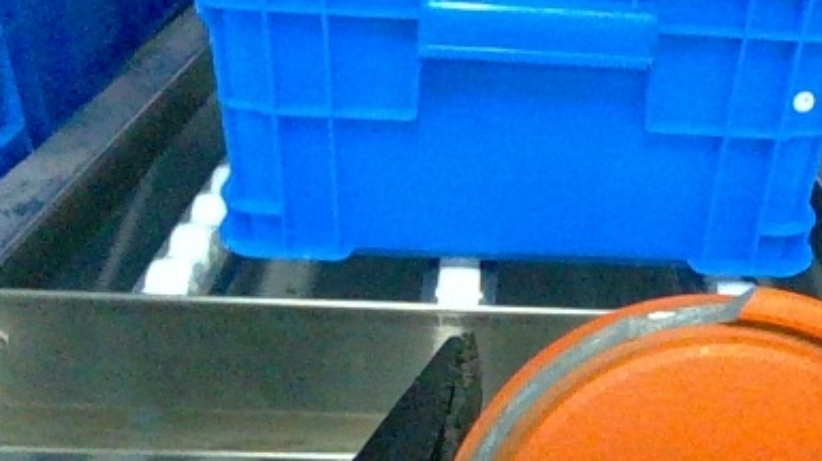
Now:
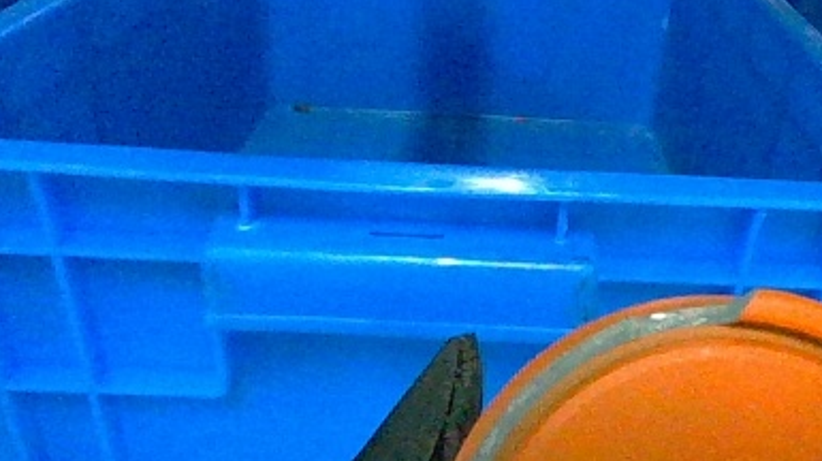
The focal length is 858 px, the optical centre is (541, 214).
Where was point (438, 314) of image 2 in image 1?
[561, 47]
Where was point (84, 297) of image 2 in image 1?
[334, 46]
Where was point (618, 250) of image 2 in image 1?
[669, 12]
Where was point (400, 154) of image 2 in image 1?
hidden
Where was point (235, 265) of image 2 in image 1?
[441, 11]
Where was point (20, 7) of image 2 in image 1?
out of view
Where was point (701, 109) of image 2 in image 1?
hidden
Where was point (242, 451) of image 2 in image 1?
[419, 167]
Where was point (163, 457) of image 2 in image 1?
[366, 173]
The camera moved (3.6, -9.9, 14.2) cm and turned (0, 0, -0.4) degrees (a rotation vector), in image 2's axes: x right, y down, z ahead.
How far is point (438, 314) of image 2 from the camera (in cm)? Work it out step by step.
Match in image 1: (561, 47)
Lens distortion: small
Without the rotation = (561, 47) rotated by (0, 0, 0.4) degrees = (562, 47)
Shift in y = 47 - 314 = -267 px
Pixels from centre = 47 - 214 = -167 px
Depth = (focal length * move down - pixels from centre * move ahead) / shift = (858 * (-9.9) - (-167) * 14.2) / (-267) = (-8494.2 - (-2371.4)) / (-267) = -6122.8 / (-267) = 22.9 cm
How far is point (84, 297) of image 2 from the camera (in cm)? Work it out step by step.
Match in image 1: (334, 46)
Lens distortion: small
Without the rotation = (334, 46) rotated by (0, 0, 0.4) degrees = (335, 45)
Shift in y = 45 - 297 = -252 px
Pixels from centre = 45 - 214 = -169 px
Depth = (focal length * move down - pixels from centre * move ahead) / shift = (858 * (-9.9) - (-169) * 14.2) / (-252) = (-8494.2 - (-2399.8)) / (-252) = -6094.4 / (-252) = 24.2 cm
